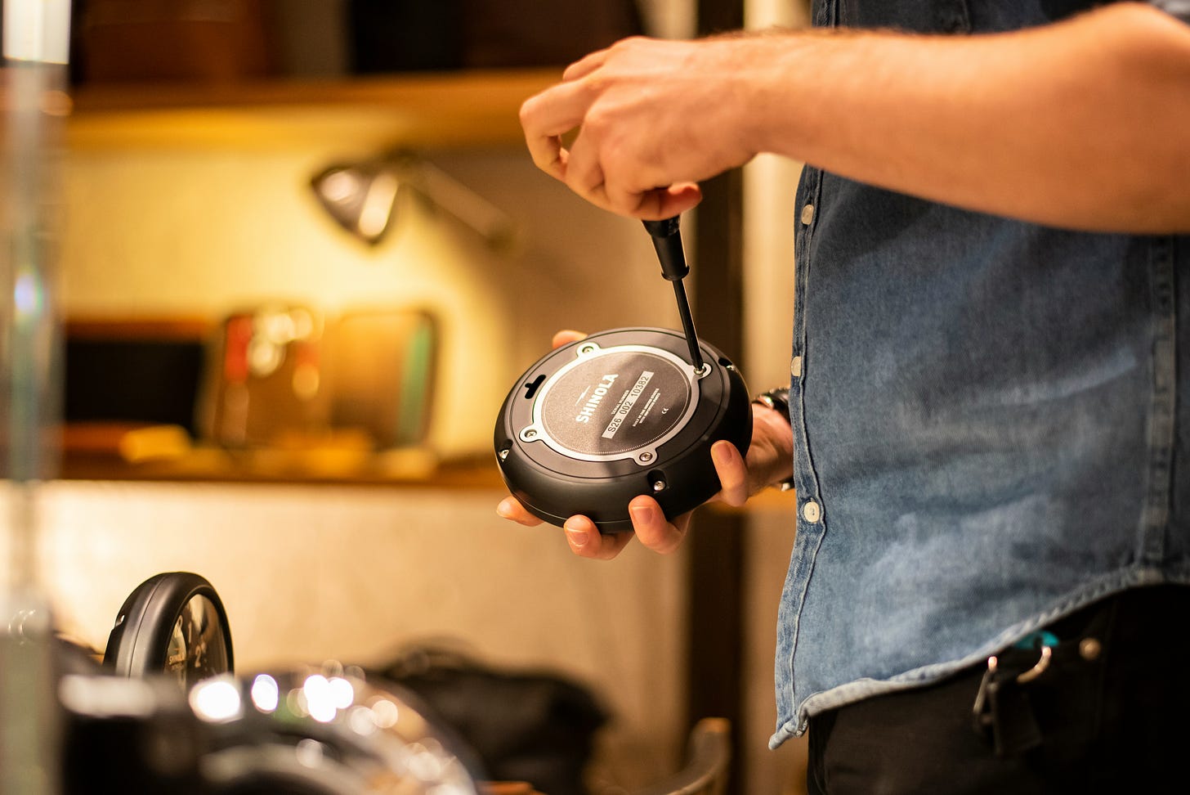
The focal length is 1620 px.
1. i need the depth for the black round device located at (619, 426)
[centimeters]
74.4 cm
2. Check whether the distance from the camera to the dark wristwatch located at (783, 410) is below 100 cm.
yep
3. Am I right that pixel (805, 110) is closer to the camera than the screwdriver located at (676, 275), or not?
yep
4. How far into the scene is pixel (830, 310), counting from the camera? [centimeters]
71.9 cm
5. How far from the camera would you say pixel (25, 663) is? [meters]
0.486 m
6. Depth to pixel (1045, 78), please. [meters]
0.583 m
